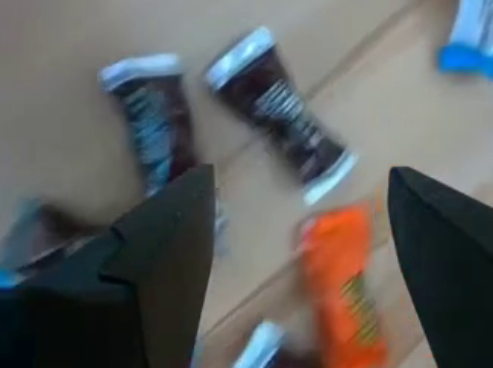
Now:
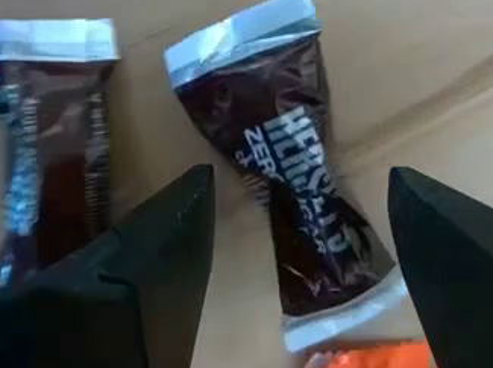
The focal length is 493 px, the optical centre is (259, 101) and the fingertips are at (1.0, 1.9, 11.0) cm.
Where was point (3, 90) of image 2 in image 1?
[135, 93]
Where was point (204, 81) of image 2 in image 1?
[230, 82]
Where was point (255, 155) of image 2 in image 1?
[262, 109]
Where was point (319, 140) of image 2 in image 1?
[292, 93]
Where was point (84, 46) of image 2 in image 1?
[166, 67]
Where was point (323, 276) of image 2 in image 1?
[310, 162]
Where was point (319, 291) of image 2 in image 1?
[307, 172]
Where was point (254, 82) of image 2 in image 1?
[253, 76]
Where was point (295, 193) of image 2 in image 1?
[288, 121]
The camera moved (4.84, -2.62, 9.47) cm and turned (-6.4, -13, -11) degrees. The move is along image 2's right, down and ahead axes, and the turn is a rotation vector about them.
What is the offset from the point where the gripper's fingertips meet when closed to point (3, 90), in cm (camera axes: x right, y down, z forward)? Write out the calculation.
Same point in image 1: (135, 93)
Lens distortion: small
With the camera's turn undone = (135, 93) rotated by (6.4, 13, 11) degrees = (257, 26)
Disparity in x = 257 - 3 = 254 px
Pixels from centre = 257 - 259 = -2 px
Depth = (focal length · move right - pixels from centre · move ahead) / disparity = (493 · 4.84 - (-2) · 9.47) / 254 = (2386.12 - (-18.94)) / 254 = 2405.06 / 254 = 9.5 cm
Right of the camera = (x - centre x) · depth / focal length = (3 - 259) · 9.5 / 493 = -4.9 cm
Down from the camera = (y - centre y) · depth / focal length = (90 - 101) · 9.5 / 493 = -0.2 cm
Offset = (right, down, depth) - fingertips = (-4.9, -0.2, 9.5) - (1.0, 1.9, 11.0) = (-5.9, -2.1, -1.5) cm
Between the fingers? no
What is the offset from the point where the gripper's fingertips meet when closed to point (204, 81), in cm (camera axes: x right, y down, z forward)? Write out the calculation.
Same point in image 1: (230, 82)
Lens distortion: small
With the camera's turn undone = (230, 82) rotated by (6.4, 13, 11) degrees = (352, 31)
Disparity in x = 352 - 204 = 148 px
Pixels from centre = 352 - 259 = 93 px
Depth = (focal length · move right - pixels from centre · move ahead) / disparity = (493 · 4.84 - 93 · 9.47) / 148 = (2386.12 - 880.71) / 148 = 1505.41 / 148 = 10.2 cm
Right of the camera = (x - centre x) · depth / focal length = (204 - 259) · 10.2 / 493 = -1.1 cm
Down from the camera = (y - centre y) · depth / focal length = (81 - 101) · 10.2 / 493 = -0.4 cm
Offset = (right, down, depth) - fingertips = (-1.1, -0.4, 10.2) - (1.0, 1.9, 11.0) = (-2.1, -2.3, -0.8) cm
Between the fingers? no
